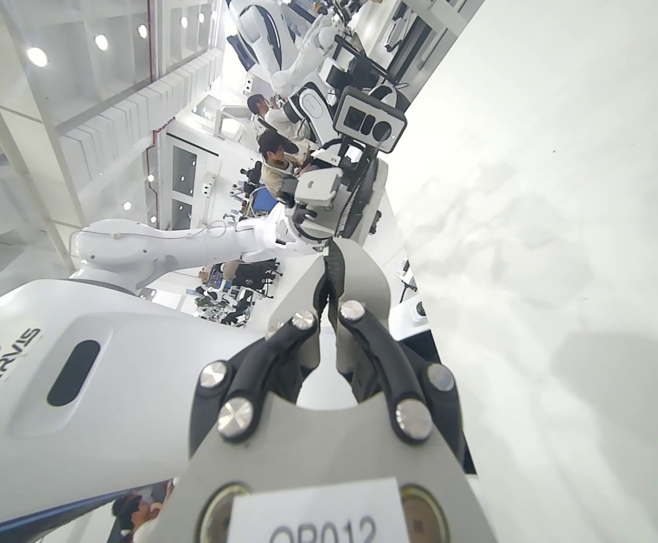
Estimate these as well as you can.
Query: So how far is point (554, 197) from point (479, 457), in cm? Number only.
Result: 24.2
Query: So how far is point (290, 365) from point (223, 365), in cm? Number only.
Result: 2.1
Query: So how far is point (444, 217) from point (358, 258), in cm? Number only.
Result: 25.9
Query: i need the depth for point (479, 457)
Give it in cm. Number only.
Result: 20.3
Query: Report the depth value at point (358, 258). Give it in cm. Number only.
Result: 10.7
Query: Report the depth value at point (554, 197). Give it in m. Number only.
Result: 0.207
